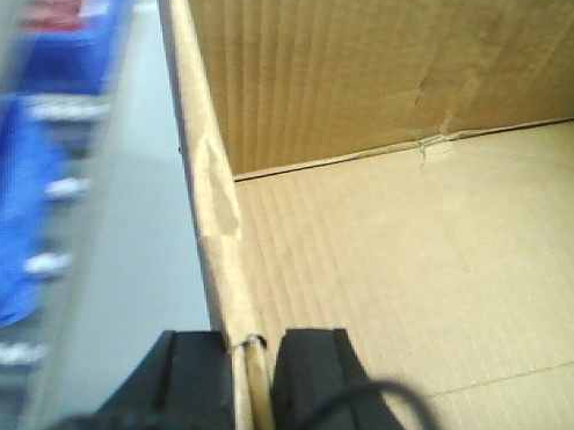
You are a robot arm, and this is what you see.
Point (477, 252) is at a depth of 13.1 inches.
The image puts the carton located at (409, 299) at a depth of 12.4 inches.
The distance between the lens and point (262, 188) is 13.6 inches.
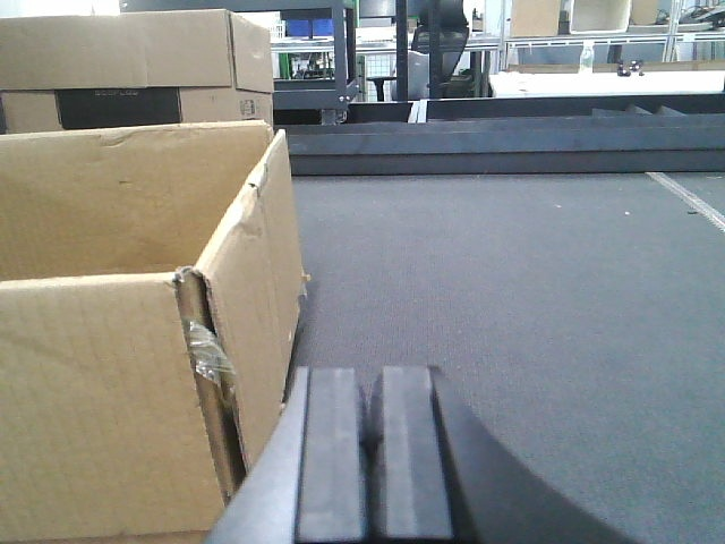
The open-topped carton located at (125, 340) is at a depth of 9.6 inches.
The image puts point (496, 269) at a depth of 25.8 inches.
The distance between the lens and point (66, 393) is 10.0 inches.
